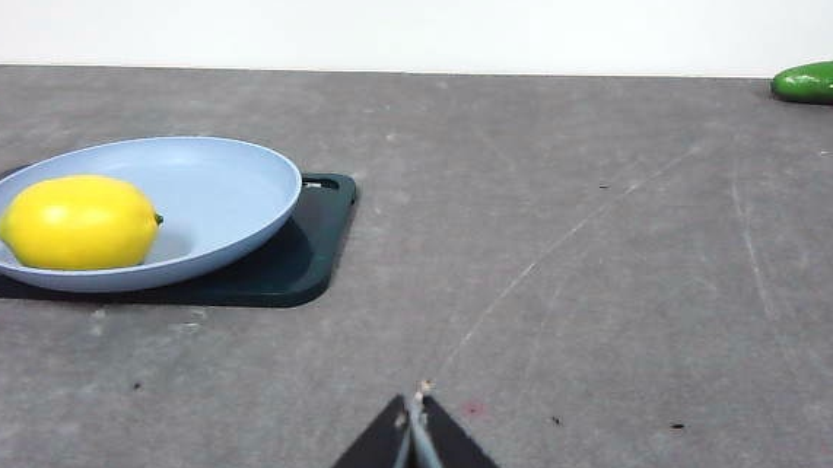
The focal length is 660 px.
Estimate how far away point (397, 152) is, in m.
0.546
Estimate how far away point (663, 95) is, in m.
0.663
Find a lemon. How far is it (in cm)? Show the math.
Location: (72, 222)
Edge pixels: (78, 175), (78, 268)
Apparent size = 268 - 175 = 93 px
Real size ~ 5.1 cm
Depth = focal length * real size / apparent size = 660 * 5.1 / 93 = 36.2 cm
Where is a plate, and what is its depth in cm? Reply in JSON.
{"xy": [223, 193], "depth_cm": 45.7}
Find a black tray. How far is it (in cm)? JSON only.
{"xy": [286, 273], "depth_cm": 38.0}
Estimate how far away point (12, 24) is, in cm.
73.4
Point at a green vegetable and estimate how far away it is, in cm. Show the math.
Location: (824, 82)
Edge pixels: (819, 63), (819, 102)
Apparent size = 102 - 63 = 39 px
Real size ~ 3.7 cm
Depth = focal length * real size / apparent size = 660 * 3.7 / 39 = 62.6 cm
